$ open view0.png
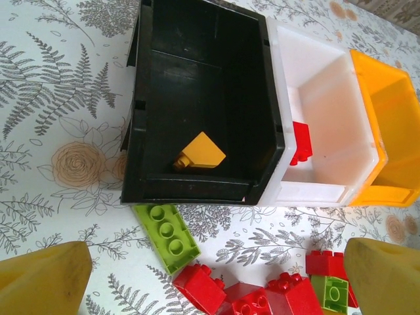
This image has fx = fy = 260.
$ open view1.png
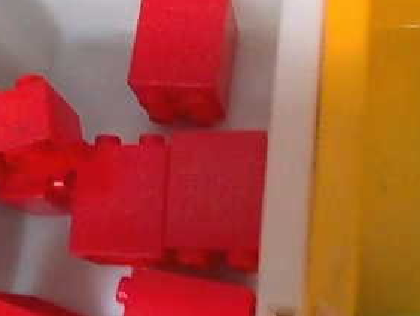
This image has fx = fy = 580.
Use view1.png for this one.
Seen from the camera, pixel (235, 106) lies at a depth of 8.9 in.
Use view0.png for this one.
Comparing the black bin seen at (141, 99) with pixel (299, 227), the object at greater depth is pixel (299, 227).
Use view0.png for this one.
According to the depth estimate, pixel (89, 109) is 9.0 in from the camera.
